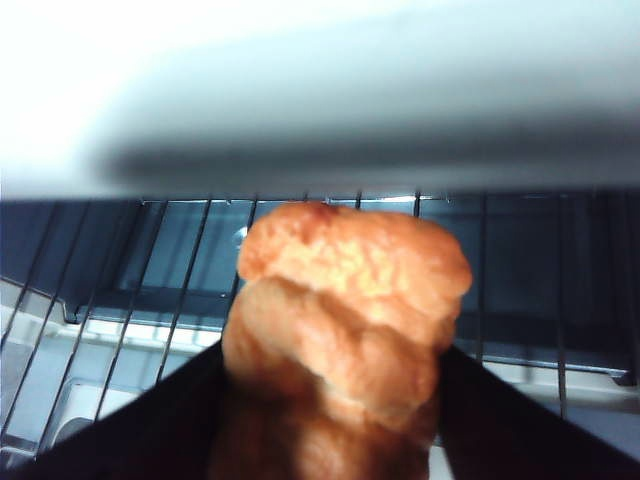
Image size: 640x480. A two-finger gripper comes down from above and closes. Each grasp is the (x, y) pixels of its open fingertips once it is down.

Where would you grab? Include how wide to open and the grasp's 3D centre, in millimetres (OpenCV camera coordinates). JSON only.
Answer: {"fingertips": [[527, 362], [593, 367]], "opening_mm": 25, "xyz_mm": [98, 53, 191]}

